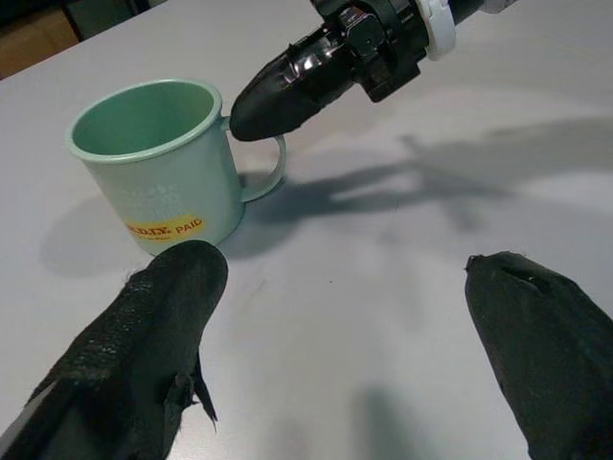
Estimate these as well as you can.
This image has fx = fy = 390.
**Question:** depth check: the surface at (168, 225) vs the surface at (432, 428), which is farther
**Answer:** the surface at (168, 225)

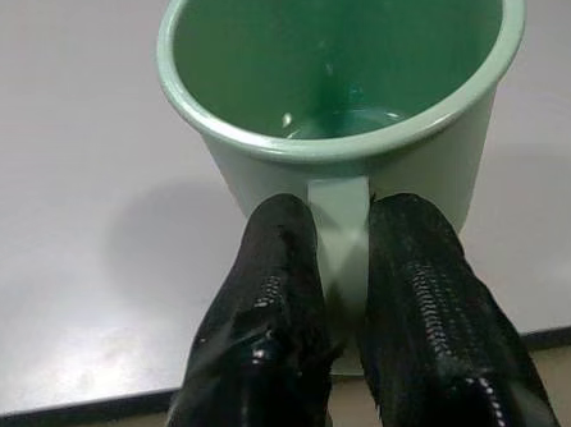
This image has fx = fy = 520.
**Question:** depth check: the pale green enamel mug at (342, 70) vs the surface at (548, 290), which is farther
**Answer:** the surface at (548, 290)

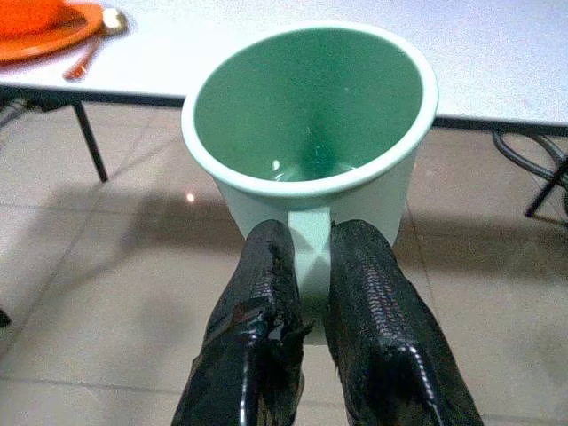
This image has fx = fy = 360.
**Question:** depth check: the green cup at (311, 133) vs the surface at (179, 44), which is farther
**Answer:** the surface at (179, 44)

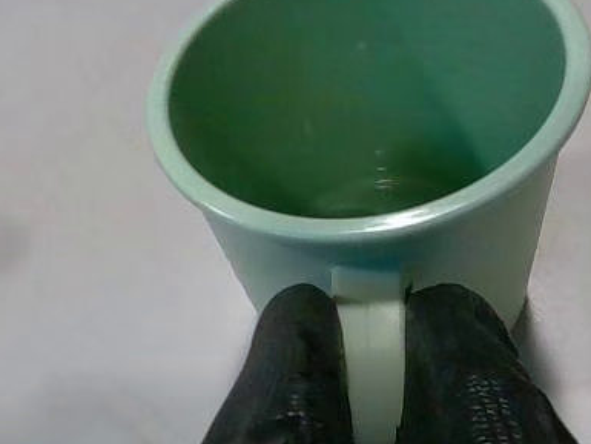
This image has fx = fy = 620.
**Question:** depth check: the surface at (588, 423) vs the handle at (370, 351), which is farther
**Answer:** the surface at (588, 423)

